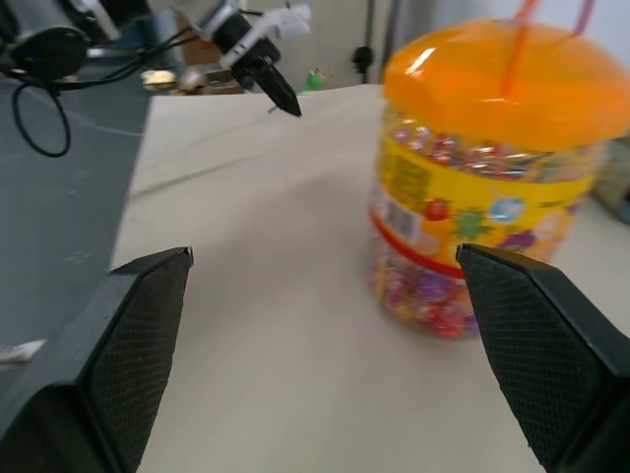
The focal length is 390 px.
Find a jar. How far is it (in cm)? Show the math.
Pixel: (479, 167)
Edge pixels: (376, 167), (587, 192)
Size in pixels = sqrt((587 - 376)**2 + (192 - 167)**2) = 212 px
True size ~ 11.8 cm
Distance = focal length * true size / size in pixels = 390 * 11.8 / 212 = 21.7 cm
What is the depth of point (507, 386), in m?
0.078
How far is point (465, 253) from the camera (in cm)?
10.2
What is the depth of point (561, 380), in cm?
6.3
